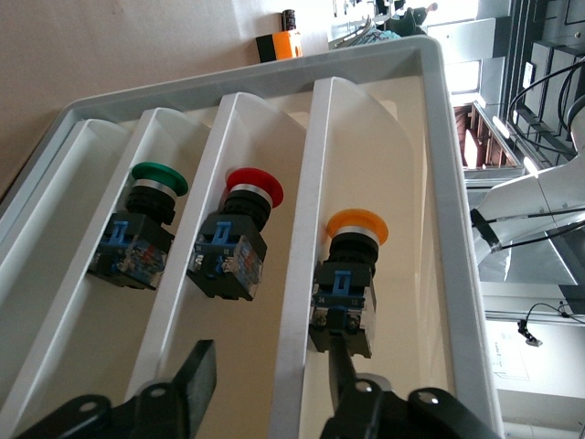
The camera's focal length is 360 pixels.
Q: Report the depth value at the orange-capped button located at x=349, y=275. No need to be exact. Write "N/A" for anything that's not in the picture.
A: ~17 cm.
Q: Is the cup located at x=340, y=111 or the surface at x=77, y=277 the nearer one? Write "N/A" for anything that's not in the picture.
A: N/A
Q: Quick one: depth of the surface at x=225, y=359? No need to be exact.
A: ~20 cm.
